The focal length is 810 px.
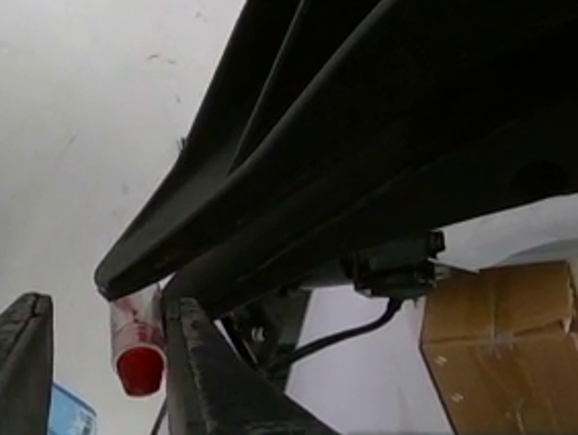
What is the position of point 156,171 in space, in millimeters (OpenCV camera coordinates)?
(-84, -29, 508)

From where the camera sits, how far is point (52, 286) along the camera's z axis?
1.304ft

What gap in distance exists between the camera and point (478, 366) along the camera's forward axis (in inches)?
38.66

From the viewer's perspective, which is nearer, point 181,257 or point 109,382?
point 181,257

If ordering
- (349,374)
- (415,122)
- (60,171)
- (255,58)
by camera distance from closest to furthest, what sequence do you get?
(415,122), (255,58), (60,171), (349,374)

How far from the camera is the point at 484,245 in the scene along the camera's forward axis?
0.54 meters

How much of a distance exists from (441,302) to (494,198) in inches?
36.04

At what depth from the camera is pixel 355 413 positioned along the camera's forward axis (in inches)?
30.25

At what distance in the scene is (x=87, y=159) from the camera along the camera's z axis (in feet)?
1.45

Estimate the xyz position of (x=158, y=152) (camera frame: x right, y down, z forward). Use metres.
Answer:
(-0.084, -0.042, 0.514)

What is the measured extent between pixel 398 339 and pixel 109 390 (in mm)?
540

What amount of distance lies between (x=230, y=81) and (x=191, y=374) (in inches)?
3.36

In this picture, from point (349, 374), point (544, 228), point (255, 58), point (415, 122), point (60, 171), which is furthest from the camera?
point (349, 374)

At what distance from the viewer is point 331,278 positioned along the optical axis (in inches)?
24.20

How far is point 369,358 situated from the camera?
82.8 cm

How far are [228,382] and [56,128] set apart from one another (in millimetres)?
349

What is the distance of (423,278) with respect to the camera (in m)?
0.56

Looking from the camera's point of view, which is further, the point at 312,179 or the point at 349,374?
the point at 349,374

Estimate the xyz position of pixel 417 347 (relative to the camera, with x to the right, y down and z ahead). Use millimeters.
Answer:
(146, 153, 986)

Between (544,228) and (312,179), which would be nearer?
(312,179)

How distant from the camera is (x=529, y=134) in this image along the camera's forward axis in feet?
0.42

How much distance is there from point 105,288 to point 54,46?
0.31 meters

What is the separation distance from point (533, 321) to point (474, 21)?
2.878 feet
